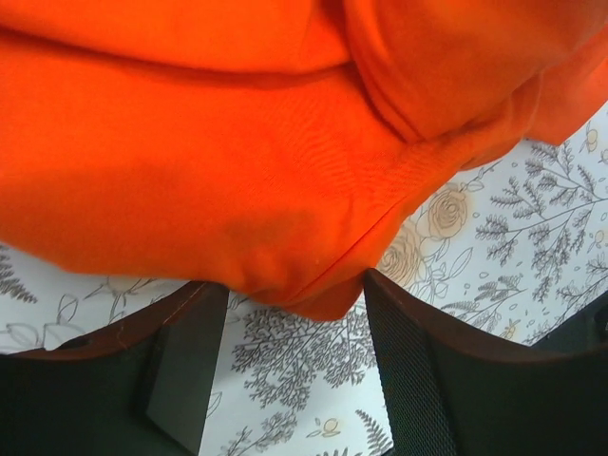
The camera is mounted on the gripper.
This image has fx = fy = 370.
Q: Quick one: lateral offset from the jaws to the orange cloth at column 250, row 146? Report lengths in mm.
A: Estimate: 14 millimetres left.
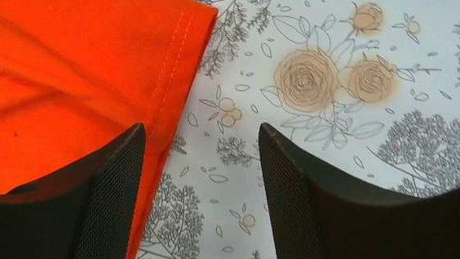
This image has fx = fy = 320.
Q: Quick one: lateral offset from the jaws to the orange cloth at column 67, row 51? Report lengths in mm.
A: Estimate: 78 millimetres left.
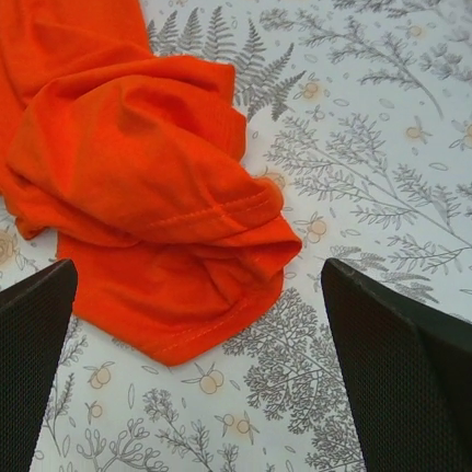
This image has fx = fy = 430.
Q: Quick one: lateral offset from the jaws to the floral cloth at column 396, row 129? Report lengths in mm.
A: Estimate: 137 millimetres right.
